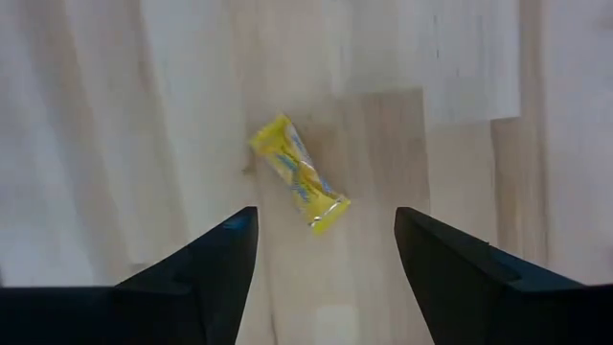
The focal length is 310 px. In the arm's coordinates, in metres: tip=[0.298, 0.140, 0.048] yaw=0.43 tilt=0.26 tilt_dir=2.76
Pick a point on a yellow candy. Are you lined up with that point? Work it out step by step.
Yellow candy: pixel (299, 176)
Going straight down, the gripper lands at: (345, 193)
Error right in the image ≈ -0.022 m
Error up in the image ≈ 0.010 m
Image right, in the arm's axes = (cos(yaw), sin(yaw)) = (cos(0.43), sin(0.43)) = (0.909, 0.417)
Image up, in the arm's axes = (-sin(yaw), cos(yaw)) = (-0.417, 0.909)
Move = error right × image right + error up × image up = -0.022 × (0.909, 0.417) + 0.010 × (-0.417, 0.909) = (-0.024, 0.000) m
Target = tip + move = (0.298, 0.140) + (-0.024, 0.000) = (0.274, 0.140) m
Length of the move = √((-0.024)² + 0.000²) = 0.024 m
Lined up (within 0.02 m)? 0.024 ≥ 0.02, so no
